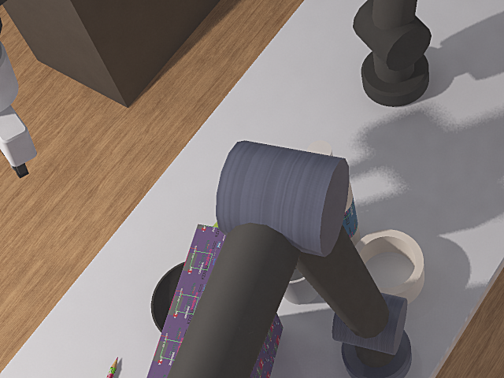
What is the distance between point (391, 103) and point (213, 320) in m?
0.82

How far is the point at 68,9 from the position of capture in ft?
6.43

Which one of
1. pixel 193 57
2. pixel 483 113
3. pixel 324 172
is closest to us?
pixel 324 172

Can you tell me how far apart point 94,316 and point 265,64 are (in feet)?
1.62

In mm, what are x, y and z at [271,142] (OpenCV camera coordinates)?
(30, -72, 1350)

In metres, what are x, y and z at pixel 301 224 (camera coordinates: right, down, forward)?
(0.032, 0.023, 0.564)

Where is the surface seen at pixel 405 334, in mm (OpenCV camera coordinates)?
(197, 187, 1120)

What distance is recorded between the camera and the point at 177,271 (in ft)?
4.08

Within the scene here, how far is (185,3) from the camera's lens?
2.26 m

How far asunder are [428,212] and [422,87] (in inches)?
8.07

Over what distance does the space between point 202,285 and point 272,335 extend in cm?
24.6

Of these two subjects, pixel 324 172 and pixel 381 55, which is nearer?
pixel 324 172

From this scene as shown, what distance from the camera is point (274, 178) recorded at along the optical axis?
0.57 meters

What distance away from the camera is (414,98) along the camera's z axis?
4.352 feet

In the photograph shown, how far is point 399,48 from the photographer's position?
1227 mm

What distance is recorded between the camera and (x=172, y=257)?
1.28 m

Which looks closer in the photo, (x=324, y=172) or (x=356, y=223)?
(x=324, y=172)

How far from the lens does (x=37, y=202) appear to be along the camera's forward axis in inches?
85.17

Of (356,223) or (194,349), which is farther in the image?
(356,223)

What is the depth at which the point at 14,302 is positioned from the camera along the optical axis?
203.0 centimetres

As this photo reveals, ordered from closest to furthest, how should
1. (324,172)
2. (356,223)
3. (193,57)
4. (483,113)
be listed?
1. (324,172)
2. (356,223)
3. (483,113)
4. (193,57)

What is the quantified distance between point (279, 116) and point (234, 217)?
0.81m

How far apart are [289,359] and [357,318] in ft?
0.98
